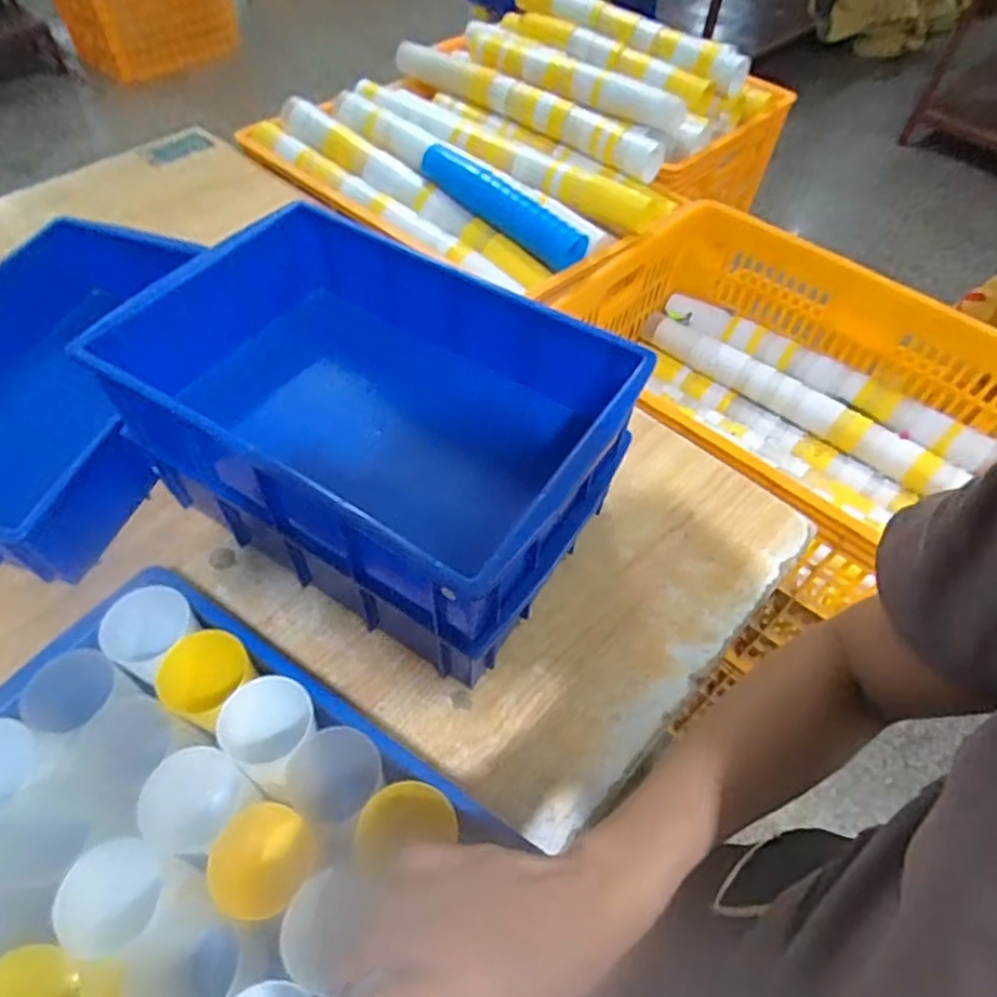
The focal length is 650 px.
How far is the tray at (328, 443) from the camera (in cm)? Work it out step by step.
Opposite edges: (84, 332), (528, 617)
Physical size ≈ 47.8 cm
Apparent size = √((528 - 84)² + (617 - 332)²) = 528 px
Distance = focal length · physical size / apparent size = 650 · 47.8 / 528 = 58.8 cm
